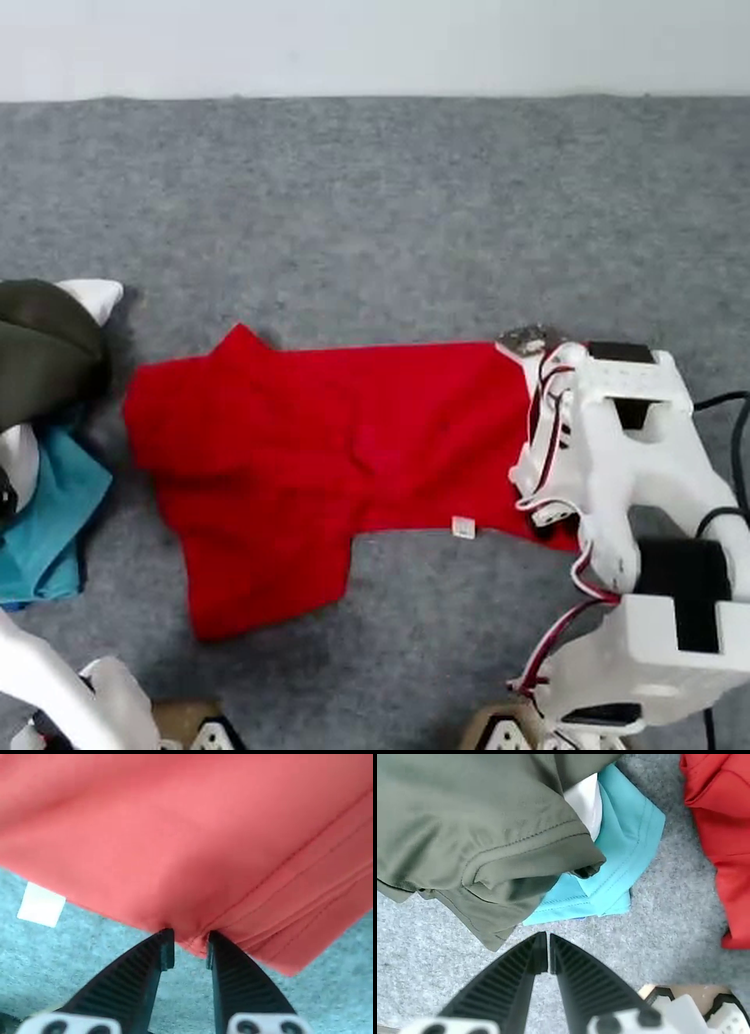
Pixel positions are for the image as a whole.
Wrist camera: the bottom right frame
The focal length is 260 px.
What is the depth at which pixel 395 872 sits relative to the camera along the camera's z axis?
7.05 inches

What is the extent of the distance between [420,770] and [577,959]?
118mm

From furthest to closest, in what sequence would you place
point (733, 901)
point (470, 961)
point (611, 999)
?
point (470, 961), point (733, 901), point (611, 999)

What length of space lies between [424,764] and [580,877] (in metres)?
0.10

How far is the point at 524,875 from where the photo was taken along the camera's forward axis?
0.490ft

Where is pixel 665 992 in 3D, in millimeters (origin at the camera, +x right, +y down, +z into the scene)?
(94, 89, 241)

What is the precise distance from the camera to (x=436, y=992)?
280 mm

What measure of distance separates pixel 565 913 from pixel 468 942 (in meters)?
0.11

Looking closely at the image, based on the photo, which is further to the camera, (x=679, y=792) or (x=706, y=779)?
(x=679, y=792)

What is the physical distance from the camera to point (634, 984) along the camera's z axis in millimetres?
238

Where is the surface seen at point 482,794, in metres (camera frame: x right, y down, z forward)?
(-0.038, -0.047, 0.124)

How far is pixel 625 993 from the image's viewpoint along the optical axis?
87mm

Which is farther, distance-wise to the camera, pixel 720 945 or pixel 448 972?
pixel 448 972

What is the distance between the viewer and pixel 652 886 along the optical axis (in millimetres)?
223

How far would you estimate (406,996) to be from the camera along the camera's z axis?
0.939 feet

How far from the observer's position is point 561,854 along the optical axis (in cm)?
13.6

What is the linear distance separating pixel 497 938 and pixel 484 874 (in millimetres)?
98
